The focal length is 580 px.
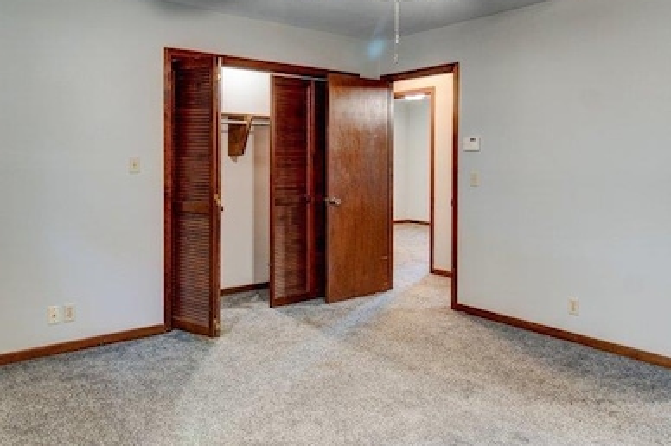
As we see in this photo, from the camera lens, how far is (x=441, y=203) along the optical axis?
6905 mm

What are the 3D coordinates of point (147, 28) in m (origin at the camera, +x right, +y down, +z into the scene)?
(-1.34, -1.38, 4.02)

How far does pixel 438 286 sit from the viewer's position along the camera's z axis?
6.09 meters

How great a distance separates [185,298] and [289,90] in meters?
2.12

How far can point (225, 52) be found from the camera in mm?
4502

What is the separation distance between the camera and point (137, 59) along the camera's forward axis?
13.0ft

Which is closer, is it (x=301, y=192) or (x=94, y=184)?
(x=94, y=184)

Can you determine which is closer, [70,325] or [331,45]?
[70,325]

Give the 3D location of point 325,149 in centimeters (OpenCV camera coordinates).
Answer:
(-10, -66, 529)

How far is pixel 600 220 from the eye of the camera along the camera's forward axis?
13.5 ft

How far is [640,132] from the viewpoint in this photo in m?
3.90

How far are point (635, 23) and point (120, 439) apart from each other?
12.7 ft

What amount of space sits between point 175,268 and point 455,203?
94.6 inches

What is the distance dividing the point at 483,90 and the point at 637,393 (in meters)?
2.52

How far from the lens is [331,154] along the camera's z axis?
5220mm

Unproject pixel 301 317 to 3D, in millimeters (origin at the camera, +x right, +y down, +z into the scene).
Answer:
(-289, 777, 4758)

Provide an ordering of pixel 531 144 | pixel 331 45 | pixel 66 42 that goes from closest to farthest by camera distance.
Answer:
pixel 66 42, pixel 531 144, pixel 331 45

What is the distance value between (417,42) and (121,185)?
2948 millimetres

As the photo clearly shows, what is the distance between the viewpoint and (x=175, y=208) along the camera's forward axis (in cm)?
423

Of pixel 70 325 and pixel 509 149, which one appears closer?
pixel 70 325

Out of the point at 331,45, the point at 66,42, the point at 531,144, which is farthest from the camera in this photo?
the point at 331,45

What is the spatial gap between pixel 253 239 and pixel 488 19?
285 centimetres

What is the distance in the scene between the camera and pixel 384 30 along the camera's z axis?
5179mm
